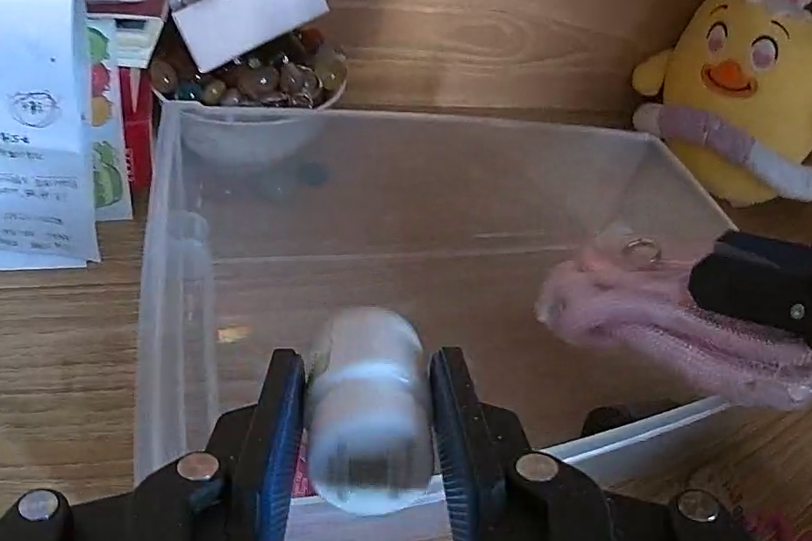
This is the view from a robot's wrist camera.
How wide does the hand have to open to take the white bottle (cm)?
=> Width-wise, the white bottle comes in at 2.4 cm.
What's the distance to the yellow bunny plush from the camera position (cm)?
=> By my estimate, the yellow bunny plush is 31.2 cm from the camera.
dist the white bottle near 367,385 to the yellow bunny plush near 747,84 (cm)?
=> As the crow flies, the white bottle near 367,385 to the yellow bunny plush near 747,84 is 37.0 cm.
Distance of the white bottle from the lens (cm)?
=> Seen from the camera, the white bottle lies at a depth of 10.6 cm.
